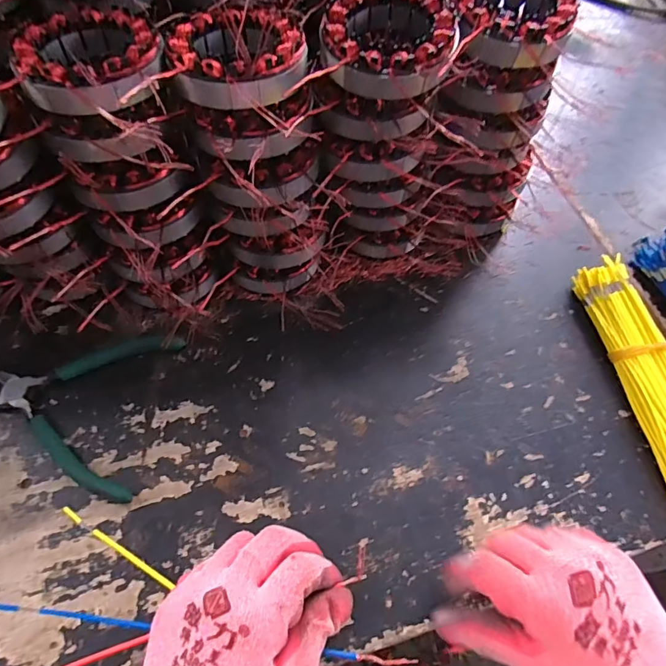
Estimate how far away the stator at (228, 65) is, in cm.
29.5
